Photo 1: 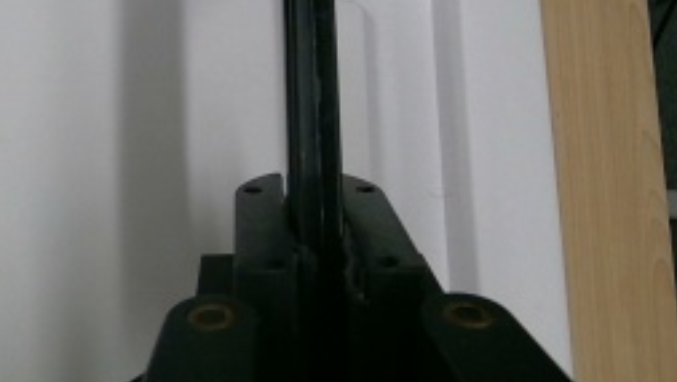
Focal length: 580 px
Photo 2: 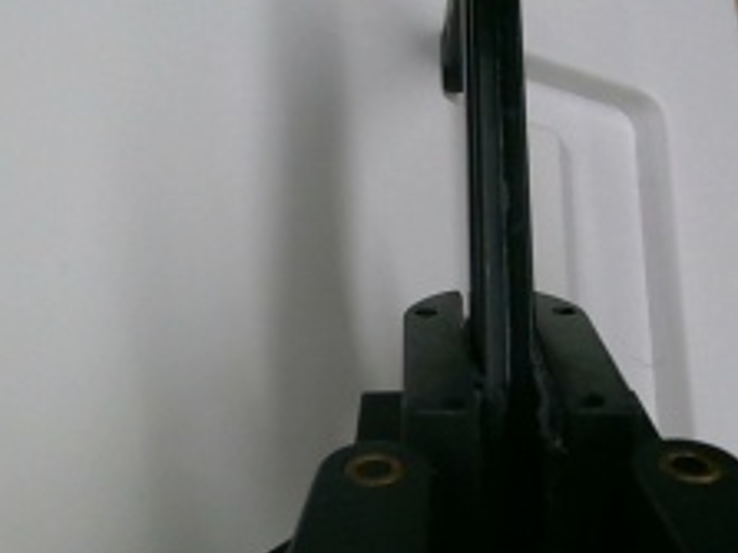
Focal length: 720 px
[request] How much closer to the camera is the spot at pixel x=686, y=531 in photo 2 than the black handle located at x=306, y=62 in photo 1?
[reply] 31 millimeters.
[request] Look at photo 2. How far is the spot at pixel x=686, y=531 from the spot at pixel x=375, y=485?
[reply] About 28 millimeters.
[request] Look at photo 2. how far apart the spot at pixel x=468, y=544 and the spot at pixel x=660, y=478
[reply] About 22 millimeters.
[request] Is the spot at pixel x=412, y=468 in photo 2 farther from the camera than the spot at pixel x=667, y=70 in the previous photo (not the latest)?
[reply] No.
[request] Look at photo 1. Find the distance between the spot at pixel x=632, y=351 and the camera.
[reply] About 411 millimeters.
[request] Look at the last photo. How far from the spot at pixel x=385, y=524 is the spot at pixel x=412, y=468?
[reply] About 8 millimeters.
